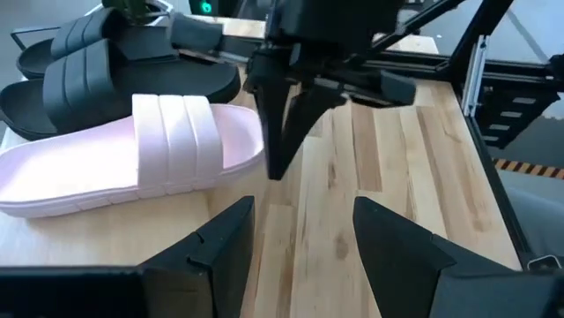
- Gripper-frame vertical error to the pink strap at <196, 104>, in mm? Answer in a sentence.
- For the arm to point straight at the pink strap at <196, 104>, its up/down shift in the gripper's own frame is 15 mm up.
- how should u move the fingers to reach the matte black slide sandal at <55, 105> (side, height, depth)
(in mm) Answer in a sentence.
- The arm brings its fingertips to the matte black slide sandal at <55, 105> by translating the gripper 224 mm left, 14 mm up and 168 mm forward.
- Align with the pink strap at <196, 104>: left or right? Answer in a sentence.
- In the photo, the pink strap at <196, 104> is found to the left of the gripper.
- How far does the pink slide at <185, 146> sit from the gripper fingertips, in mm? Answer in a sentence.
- The Euclidean distance from the gripper fingertips to the pink slide at <185, 146> is 164 mm.
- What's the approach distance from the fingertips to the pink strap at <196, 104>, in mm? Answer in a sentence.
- The gripper's remaining advance to be level with the pink strap at <196, 104> is 167 mm.
